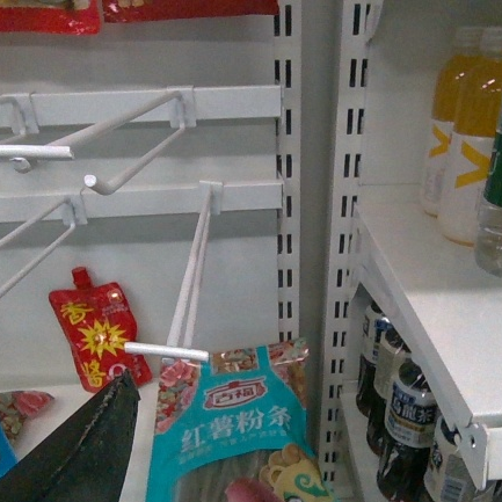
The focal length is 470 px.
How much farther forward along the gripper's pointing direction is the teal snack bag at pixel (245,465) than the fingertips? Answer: 23 centimetres.
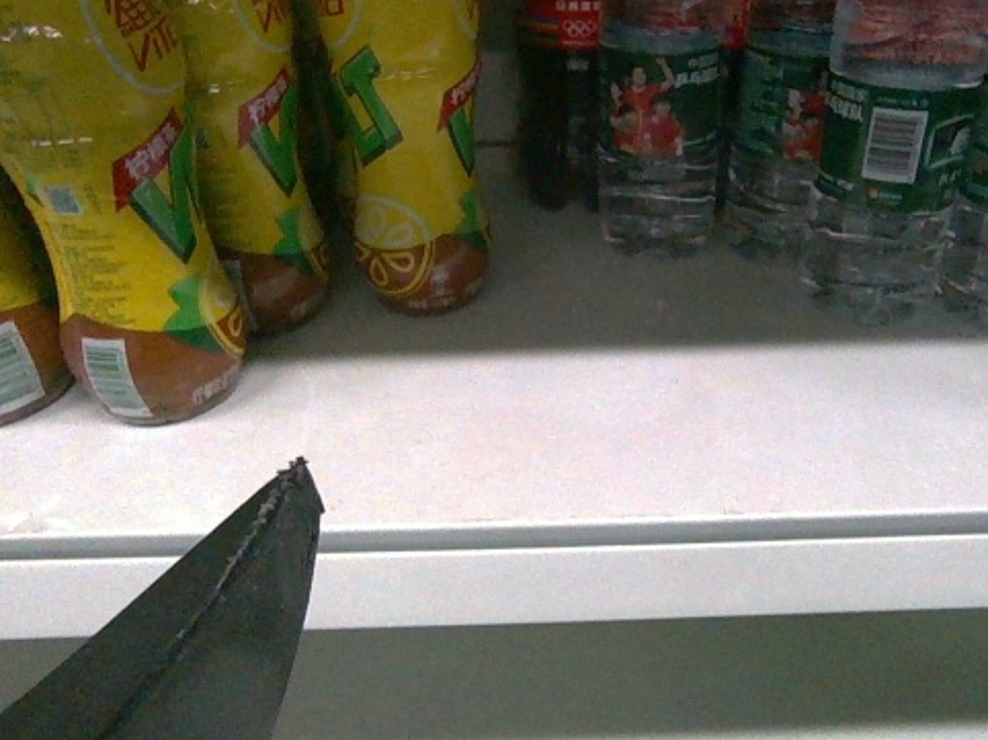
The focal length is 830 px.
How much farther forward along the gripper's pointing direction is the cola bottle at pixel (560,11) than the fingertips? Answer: 40 centimetres.
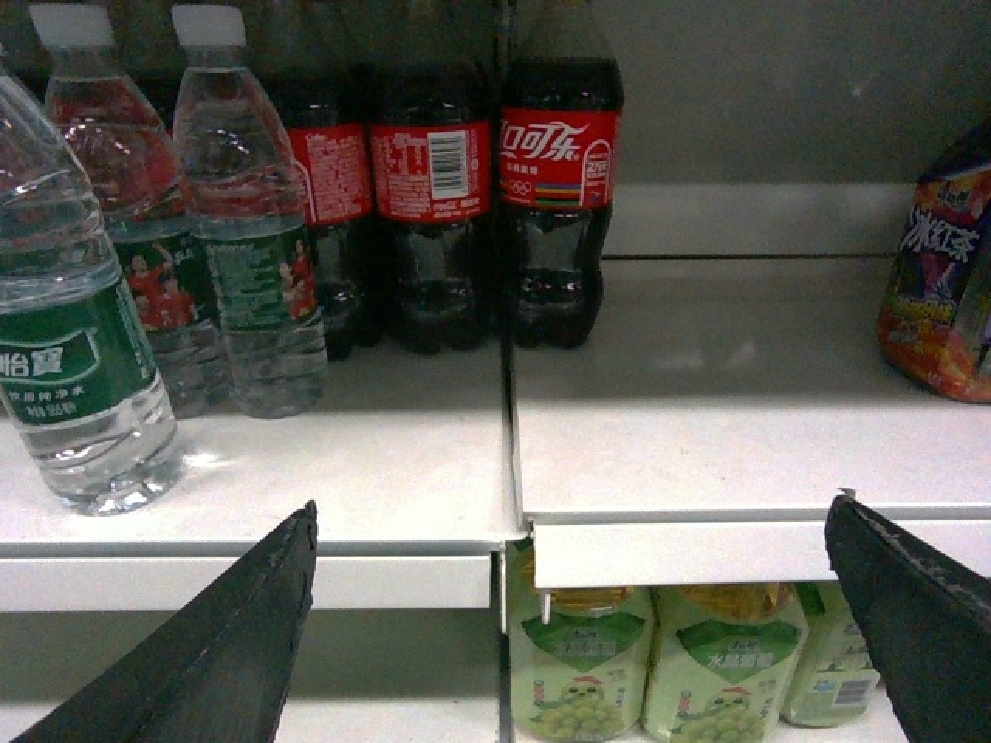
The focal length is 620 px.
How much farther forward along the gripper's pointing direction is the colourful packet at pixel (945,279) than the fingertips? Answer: 28 centimetres.
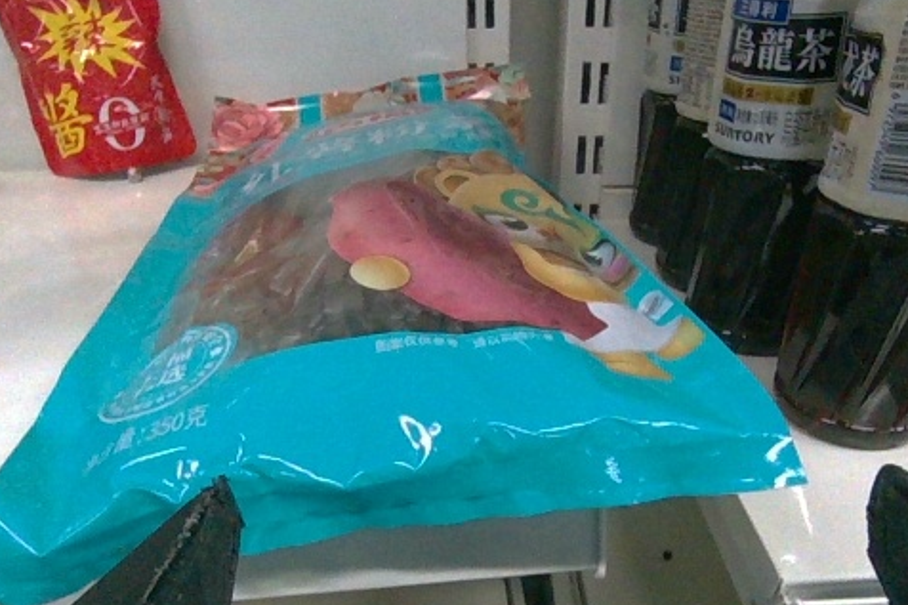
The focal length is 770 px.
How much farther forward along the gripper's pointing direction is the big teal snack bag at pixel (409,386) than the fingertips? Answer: 9 centimetres.
